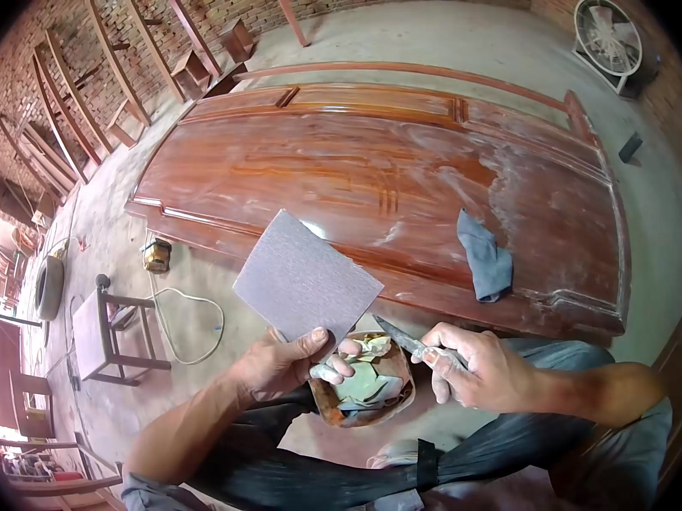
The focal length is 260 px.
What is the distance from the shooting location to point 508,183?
0.524 meters

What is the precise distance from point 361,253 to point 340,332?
0.988ft

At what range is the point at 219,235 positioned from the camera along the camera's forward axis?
24.89 inches

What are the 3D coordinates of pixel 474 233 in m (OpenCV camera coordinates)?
(0.262, -0.044, 0.468)

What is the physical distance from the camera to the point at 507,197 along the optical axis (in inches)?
20.14

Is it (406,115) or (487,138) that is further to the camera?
(406,115)

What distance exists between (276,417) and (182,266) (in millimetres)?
773

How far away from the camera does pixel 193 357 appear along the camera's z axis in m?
0.778

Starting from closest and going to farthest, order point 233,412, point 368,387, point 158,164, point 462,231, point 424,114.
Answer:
point 233,412, point 462,231, point 368,387, point 424,114, point 158,164

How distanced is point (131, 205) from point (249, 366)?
0.967 metres

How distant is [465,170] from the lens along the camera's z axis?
0.557m

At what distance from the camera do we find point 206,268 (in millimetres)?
863

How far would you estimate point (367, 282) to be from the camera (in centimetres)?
25.8

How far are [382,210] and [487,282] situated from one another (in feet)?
0.888

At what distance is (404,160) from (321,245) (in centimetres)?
42.3

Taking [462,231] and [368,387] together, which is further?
[368,387]

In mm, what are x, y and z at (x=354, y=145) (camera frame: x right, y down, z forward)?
(35, -282, 629)

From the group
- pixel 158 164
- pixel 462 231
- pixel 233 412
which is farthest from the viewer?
pixel 158 164

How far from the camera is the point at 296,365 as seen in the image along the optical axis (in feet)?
0.944

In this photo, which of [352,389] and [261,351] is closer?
[261,351]

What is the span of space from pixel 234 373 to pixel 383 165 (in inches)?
21.08

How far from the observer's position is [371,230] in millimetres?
555

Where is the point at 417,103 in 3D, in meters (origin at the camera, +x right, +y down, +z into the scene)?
(0.233, -0.463, 0.680)
